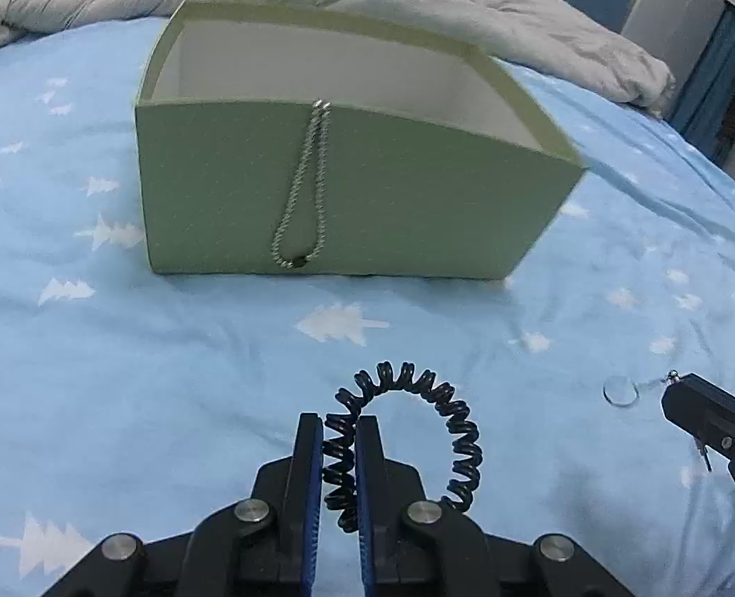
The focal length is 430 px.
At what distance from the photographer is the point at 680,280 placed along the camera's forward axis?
39.5cm

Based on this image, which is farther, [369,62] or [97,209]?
[369,62]

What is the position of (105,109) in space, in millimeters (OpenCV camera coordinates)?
(-238, -180, 320)

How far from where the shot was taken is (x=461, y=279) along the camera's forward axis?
0.291 m

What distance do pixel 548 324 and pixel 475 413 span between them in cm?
10.4

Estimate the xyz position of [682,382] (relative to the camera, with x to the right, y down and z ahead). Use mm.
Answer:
(137, 34, 149)

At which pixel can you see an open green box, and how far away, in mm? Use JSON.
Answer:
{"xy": [346, 196], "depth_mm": 216}

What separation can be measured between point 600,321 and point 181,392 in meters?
0.295

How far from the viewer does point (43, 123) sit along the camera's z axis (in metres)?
0.291

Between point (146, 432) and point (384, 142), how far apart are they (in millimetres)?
173

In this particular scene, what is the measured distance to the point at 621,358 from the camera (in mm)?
285

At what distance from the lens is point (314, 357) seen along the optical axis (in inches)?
8.60

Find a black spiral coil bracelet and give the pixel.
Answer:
(452, 427)

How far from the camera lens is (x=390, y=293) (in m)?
0.262

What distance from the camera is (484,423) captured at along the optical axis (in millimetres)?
220

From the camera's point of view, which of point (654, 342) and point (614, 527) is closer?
point (614, 527)

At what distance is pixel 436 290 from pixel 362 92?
19.1 centimetres

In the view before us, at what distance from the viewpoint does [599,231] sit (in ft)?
1.284

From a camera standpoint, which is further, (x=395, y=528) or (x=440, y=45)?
(x=440, y=45)
